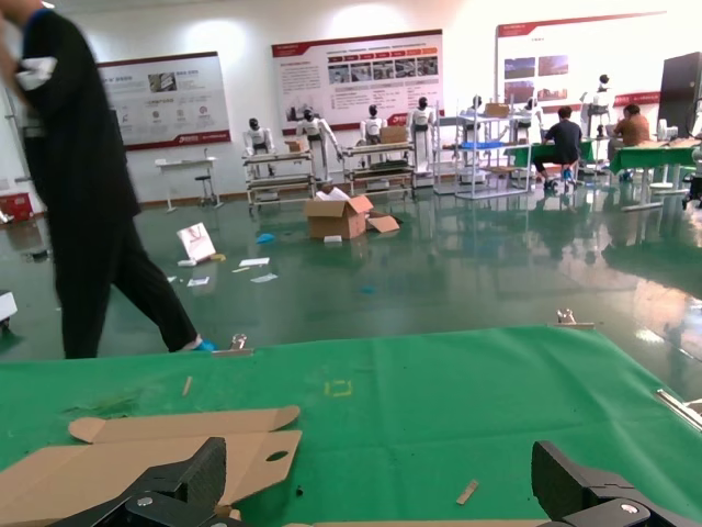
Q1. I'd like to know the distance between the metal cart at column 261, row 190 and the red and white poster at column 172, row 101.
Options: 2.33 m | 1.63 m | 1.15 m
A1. 1.63 m

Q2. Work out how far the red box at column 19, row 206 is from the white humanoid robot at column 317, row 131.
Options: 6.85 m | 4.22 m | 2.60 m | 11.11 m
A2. 4.22 m

